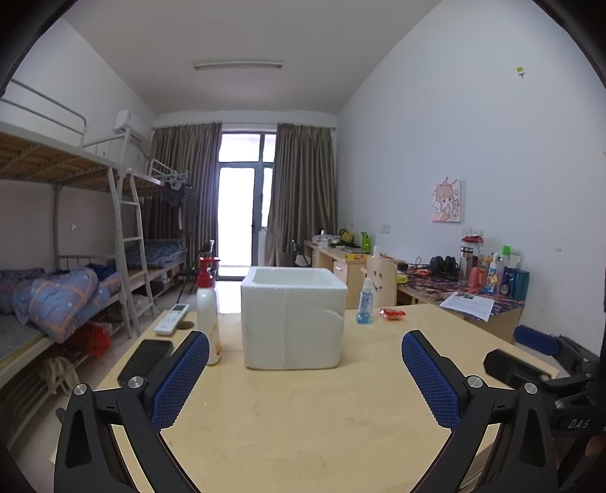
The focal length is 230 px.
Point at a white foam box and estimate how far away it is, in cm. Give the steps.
Pixel: (293, 317)
Endpoints: (241, 318), (343, 318)
Apparent size = 343 - 241 = 102 px
Real size ≈ 17.4 cm
Distance from the camera = focal length * real size / apparent size = 230 * 17.4 / 102 = 39.2 cm
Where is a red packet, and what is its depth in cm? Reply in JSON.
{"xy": [391, 314], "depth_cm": 64.6}
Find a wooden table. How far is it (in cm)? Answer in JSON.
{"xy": [303, 417], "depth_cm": 28.1}
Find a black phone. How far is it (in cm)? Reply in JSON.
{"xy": [146, 359], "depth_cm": 34.2}
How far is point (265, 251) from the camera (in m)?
3.85
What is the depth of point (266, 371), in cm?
39.1
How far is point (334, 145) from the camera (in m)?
3.78
